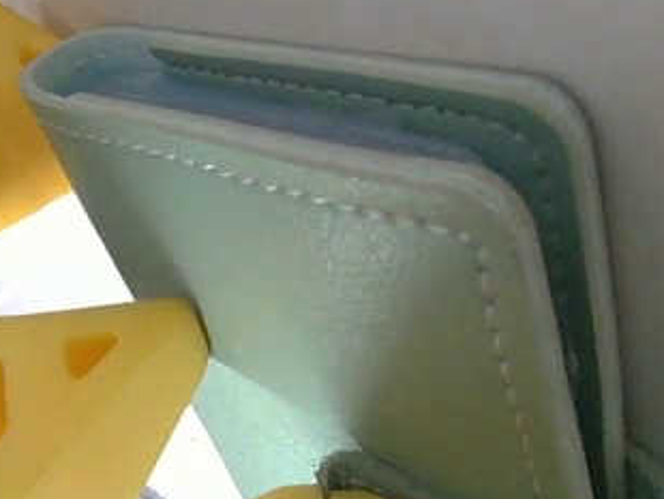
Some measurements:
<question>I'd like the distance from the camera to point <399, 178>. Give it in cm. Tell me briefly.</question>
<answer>Point <399, 178> sits 6.4 cm from the camera.</answer>
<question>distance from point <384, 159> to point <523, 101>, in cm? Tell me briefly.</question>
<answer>Point <523, 101> lies at a distance from point <384, 159> of about 1.2 cm.</answer>
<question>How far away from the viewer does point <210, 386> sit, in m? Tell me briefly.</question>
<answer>The depth of point <210, 386> is 0.116 m.</answer>
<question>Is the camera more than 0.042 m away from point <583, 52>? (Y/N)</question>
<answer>Y</answer>
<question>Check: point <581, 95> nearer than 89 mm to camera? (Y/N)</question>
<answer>Y</answer>
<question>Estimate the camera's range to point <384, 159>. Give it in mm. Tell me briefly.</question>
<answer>Along the camera's viewing axis, point <384, 159> is 66 mm out.</answer>
